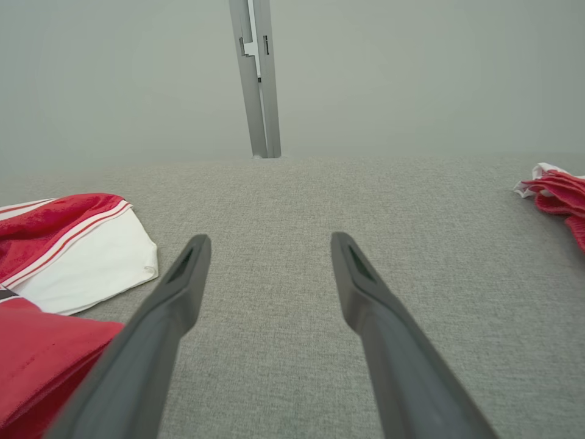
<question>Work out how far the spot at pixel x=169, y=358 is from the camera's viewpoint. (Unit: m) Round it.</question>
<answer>0.07</answer>
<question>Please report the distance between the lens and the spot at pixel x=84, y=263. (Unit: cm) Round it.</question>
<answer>25</answer>
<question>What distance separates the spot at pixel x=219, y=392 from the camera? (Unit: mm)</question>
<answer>167</answer>
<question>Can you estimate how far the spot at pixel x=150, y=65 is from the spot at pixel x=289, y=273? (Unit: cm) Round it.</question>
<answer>67</answer>
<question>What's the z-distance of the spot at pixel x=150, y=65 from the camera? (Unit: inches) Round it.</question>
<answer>26</answer>
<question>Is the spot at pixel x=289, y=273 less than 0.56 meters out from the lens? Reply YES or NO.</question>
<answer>YES.</answer>
